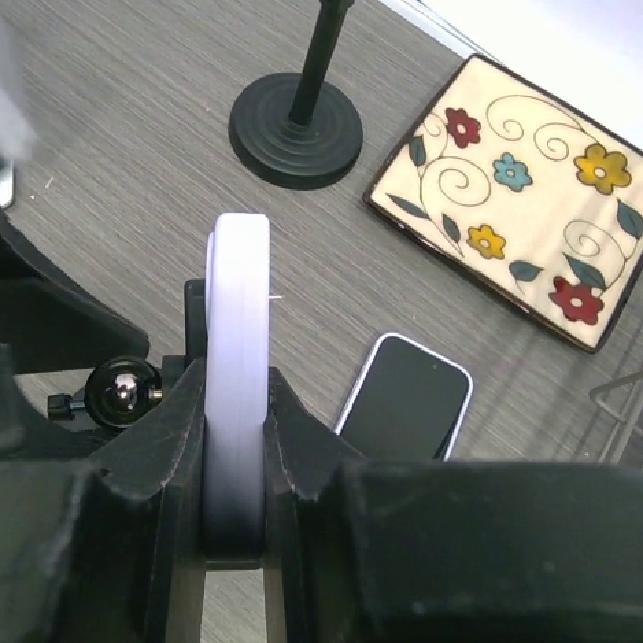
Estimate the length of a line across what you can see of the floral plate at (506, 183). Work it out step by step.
Physical size ≈ 21.0 cm
Edge pixels: (416, 122), (639, 268)
Size in the image = sqrt((639 - 416)^2 + (268 - 122)^2) = 267 px
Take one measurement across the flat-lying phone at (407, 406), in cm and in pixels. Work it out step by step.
Physical size ≈ 7.7 cm
Edge pixels: (355, 382), (458, 430)
Size in the image = sqrt((458 - 355)^2 + (430 - 382)^2) = 114 px
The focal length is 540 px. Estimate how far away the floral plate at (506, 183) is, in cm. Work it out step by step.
Depth = focal length * physical size / size in the image = 540 * 21.0 / 267 = 42.5 cm
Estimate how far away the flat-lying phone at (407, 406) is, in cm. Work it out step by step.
Depth = focal length * physical size / size in the image = 540 * 7.7 / 114 = 36.5 cm
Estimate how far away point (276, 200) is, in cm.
42.5
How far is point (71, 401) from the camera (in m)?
0.185
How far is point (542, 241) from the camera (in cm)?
43.0
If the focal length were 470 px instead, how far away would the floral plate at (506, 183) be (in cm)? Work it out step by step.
Depth = focal length * physical size / size in the image = 470 * 21.0 / 267 = 37.0 cm
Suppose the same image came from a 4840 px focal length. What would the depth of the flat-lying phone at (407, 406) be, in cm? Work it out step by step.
Depth = focal length * physical size / size in the image = 4840 * 7.7 / 114 = 326.9 cm
